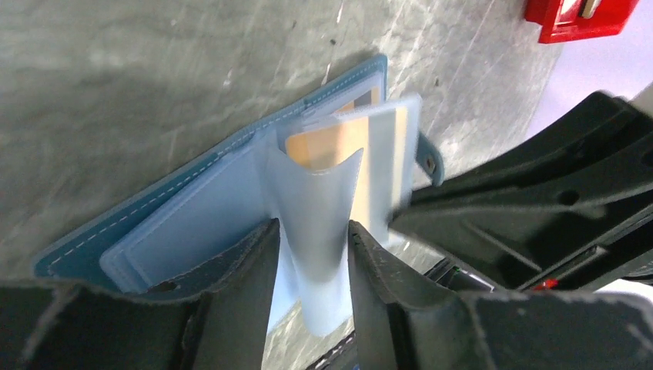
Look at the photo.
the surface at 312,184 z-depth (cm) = 13
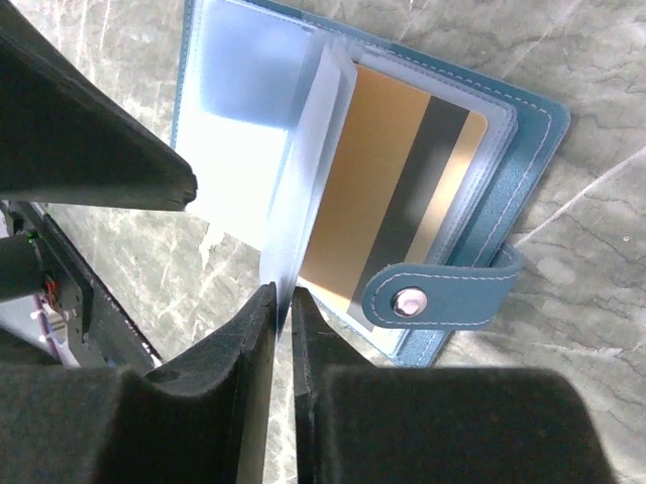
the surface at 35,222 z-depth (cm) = 43
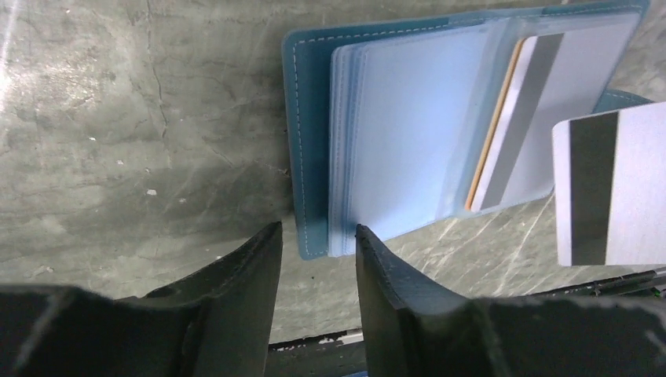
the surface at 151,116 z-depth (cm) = 11
